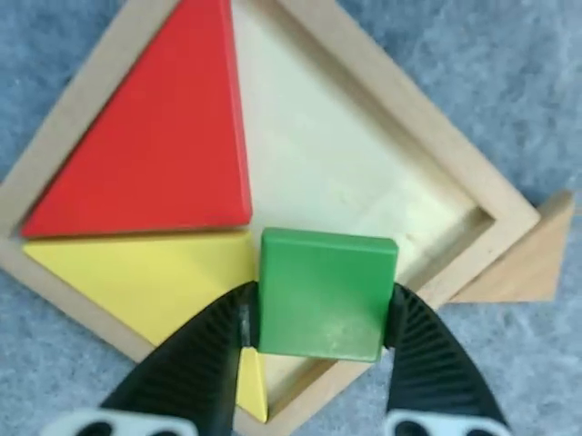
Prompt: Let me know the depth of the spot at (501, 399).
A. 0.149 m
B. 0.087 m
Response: A.

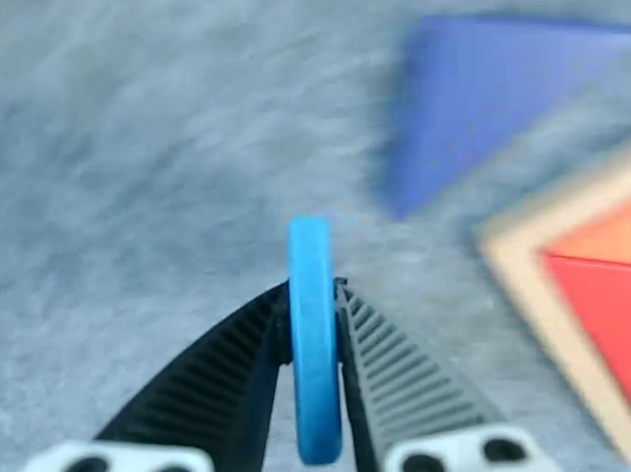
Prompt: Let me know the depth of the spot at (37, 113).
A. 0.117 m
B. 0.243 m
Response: A.

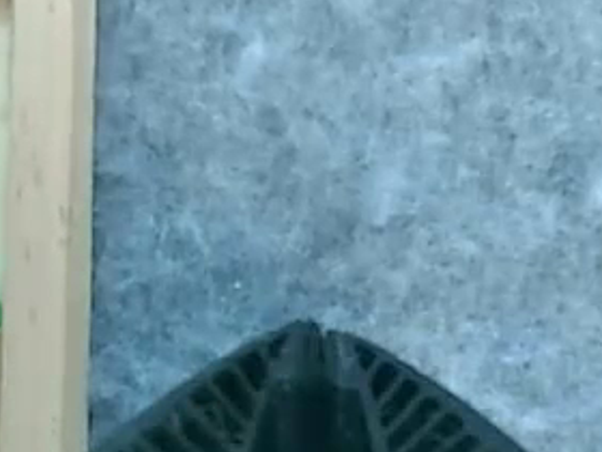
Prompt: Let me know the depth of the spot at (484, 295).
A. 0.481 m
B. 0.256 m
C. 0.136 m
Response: C.

